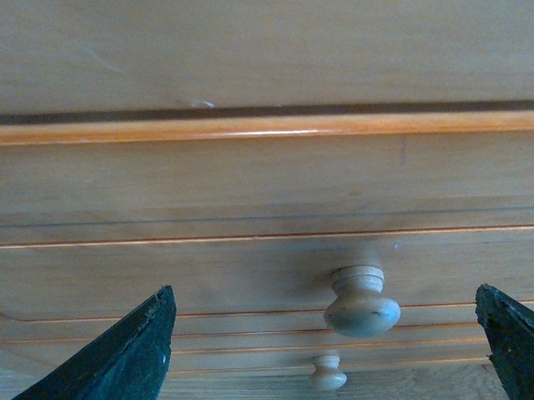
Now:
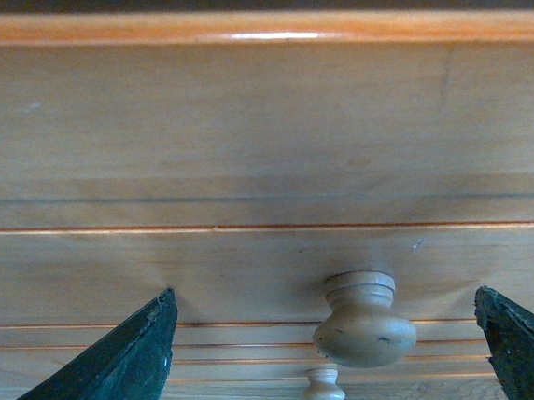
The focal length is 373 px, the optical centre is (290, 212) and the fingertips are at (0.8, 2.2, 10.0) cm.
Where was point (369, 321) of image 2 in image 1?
[364, 300]
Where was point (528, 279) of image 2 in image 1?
[483, 269]
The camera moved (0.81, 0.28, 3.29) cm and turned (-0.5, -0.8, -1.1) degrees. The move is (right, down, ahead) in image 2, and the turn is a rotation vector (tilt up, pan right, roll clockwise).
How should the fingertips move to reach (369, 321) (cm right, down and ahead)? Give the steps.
Same point in image 1: (364, 300)
Lens distortion: small
Corrected for the turn = (364, 300) rotated by (0.5, 0.8, 1.1) degrees = (368, 298)
Parallax in y = 298 - 321 = -23 px
Pixels from centre = 298 - 212 = 86 px
Depth = (focal length * move down - pixels from centre * move ahead) / parallax = (373 * 0.28 - 86 * 3.29) / (-23) = (104.44 - 282.94) / (-23) = -178.5 / (-23) = 7.8 cm
Right of the camera = (x - centre x) * depth / focal length = (369 - 290) * 7.8 / 373 = 1.7 cm
Down from the camera = (y - centre y) * depth / focal length = (321 - 212) * 7.8 / 373 = 2.3 cm
Offset = (right, down, depth) - fingertips = (1.7, 2.3, 7.8) - (0.8, 2.2, 10.0) = (0.9, 0.1, -2.2) cm
Between the fingers? maybe
